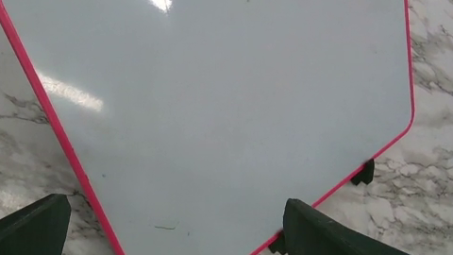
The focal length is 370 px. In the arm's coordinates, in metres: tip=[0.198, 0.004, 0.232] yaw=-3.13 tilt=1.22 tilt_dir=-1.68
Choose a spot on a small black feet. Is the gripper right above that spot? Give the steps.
Small black feet: at (364, 176)
Going straight down, the gripper lands at: (119, 245)
Gap right in the picture: about 0.296 m
Gap up in the picture: about 0.094 m
Picture right, in the arm's axes = (cos(yaw), sin(yaw)) = (cos(-3.13), sin(-3.13)) = (-1.000, -0.012)
Picture up, in the arm's axes = (-sin(yaw), cos(yaw)) = (0.012, -1.000)
Move = gap right * picture right + gap up * picture up = 0.296 * (-1.000, -0.012) + 0.094 * (0.012, -1.000) = (-0.295, -0.098) m
Target = tip + move = (0.198, 0.004) + (-0.295, -0.098) = (-0.097, -0.094) m
Length of the move = sqrt((-0.295)^2 + (-0.098)^2) = 0.311 m
Lined up (within 0.02 m)? 0.311 >= 0.02, so no
